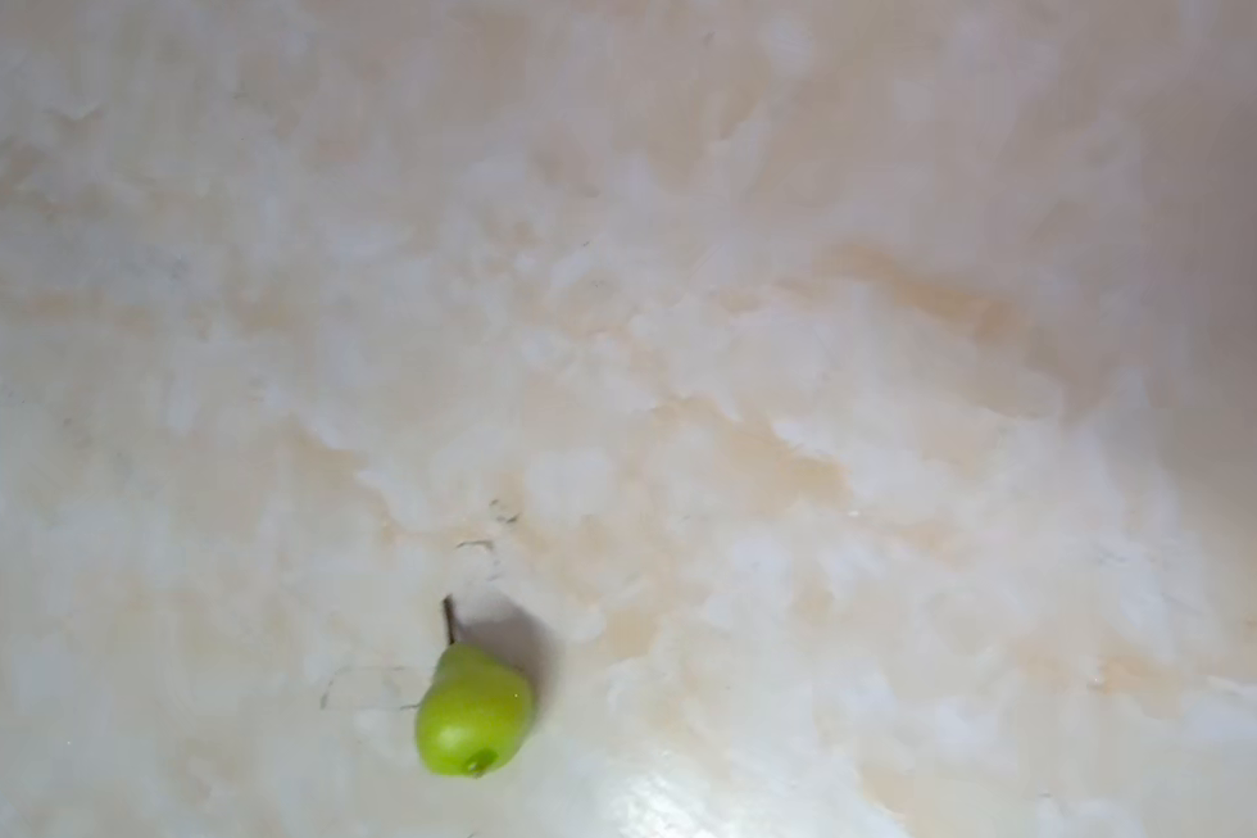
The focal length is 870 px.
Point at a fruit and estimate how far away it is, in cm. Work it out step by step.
Position in the image: (476, 705)
Edges: (431, 684), (532, 713)
Span in pixels = √((532 − 431)² + (713 − 684)²) = 105 px
True span ≈ 2.7 cm
Distance = focal length × true span / span in pixels = 870 × 2.7 / 105 = 22.4 cm
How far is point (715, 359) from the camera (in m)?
0.228
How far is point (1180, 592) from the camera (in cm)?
19.7
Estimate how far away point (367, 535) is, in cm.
25.9
